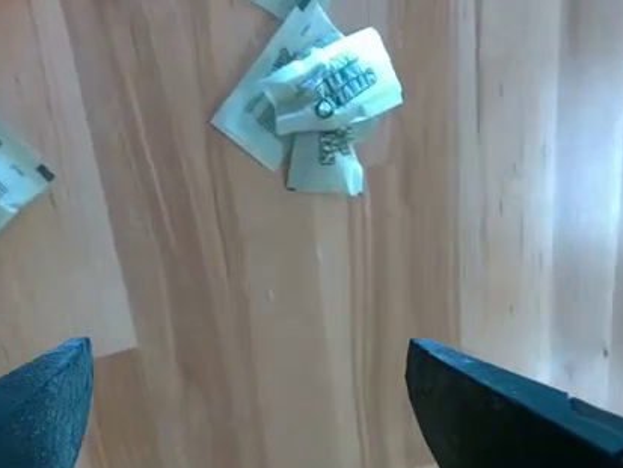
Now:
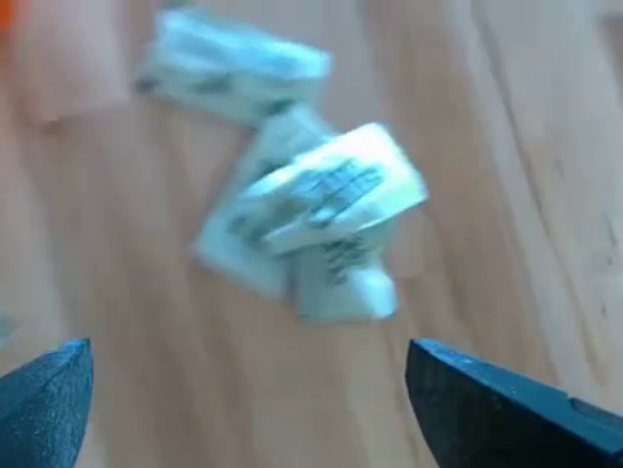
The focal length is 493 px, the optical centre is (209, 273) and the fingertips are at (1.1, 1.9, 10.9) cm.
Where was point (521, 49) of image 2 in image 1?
out of view
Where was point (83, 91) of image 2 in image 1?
out of view
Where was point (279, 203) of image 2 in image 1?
[293, 91]
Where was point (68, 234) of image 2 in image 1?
[107, 94]
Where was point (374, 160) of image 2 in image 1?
[370, 64]
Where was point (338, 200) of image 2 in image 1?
[339, 95]
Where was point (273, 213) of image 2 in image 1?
[286, 99]
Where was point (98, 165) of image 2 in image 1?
[138, 29]
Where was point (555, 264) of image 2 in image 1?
[478, 166]
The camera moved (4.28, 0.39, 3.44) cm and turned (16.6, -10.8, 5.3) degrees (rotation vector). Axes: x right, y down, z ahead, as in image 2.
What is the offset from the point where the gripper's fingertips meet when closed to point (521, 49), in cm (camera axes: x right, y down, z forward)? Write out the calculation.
Same point in image 1: out of view, so can't triangulate
Depth ≈ 18.5 cm
Right of the camera ≈ 11.9 cm
Down from the camera ≈ -8.6 cm
Offset = (right, down, depth) − fingertips = (11.9, -8.6, 18.5) − (1.1, 1.9, 10.9) = (10.8, -10.5, 7.6) cm
Between the fingers? no
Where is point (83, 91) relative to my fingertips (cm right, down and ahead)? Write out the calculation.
Same point in image 1: out of view, so can't triangulate
Depth ≈ 17.2 cm
Right of the camera = (x − centre x) × depth ÷ focal length = (83 − 209) × 17.2 ÷ 493 = -4.4 cm
Down from the camera = (y − centre y) × depth ÷ focal length = (91 − 273) × 17.2 ÷ 493 = -6.3 cm
Offset = (right, down, depth) − fingertips = (-4.4, -6.3, 17.2) − (1.1, 1.9, 10.9) = (-5.5, -8.2, 6.3) cm
Between the fingers? no
